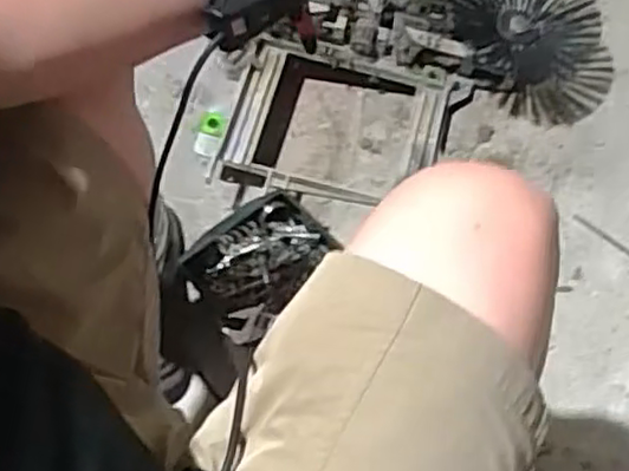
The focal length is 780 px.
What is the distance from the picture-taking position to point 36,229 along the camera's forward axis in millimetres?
523

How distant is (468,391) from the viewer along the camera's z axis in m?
0.41

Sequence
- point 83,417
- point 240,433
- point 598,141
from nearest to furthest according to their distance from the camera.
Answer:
point 83,417
point 240,433
point 598,141

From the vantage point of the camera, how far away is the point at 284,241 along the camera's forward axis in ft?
3.44

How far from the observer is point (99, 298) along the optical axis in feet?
1.79

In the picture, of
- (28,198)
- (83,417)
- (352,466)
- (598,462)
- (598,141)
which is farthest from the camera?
(598,141)

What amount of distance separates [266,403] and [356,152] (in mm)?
796

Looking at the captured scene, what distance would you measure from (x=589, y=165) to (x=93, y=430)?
0.96 m

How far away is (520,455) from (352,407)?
111 millimetres

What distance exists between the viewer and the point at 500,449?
1.373 feet

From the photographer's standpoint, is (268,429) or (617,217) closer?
(268,429)

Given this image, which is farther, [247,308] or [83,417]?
[247,308]

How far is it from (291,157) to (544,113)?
1.313 feet

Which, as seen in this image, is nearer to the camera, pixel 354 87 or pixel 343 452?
pixel 343 452

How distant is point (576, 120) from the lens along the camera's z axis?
3.956ft

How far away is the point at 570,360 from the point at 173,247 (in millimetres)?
543

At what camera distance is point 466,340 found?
0.42m

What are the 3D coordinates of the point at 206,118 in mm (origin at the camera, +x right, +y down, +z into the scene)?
(-151, -165, 1144)

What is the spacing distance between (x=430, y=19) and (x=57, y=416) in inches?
38.75

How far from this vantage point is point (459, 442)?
40.9 centimetres

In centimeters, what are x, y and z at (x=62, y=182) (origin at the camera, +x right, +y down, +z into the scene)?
(-16.5, -3.4, 53.9)

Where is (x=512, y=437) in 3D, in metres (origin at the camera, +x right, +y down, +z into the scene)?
(0.111, 0.113, 0.426)

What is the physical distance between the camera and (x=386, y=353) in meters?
0.41
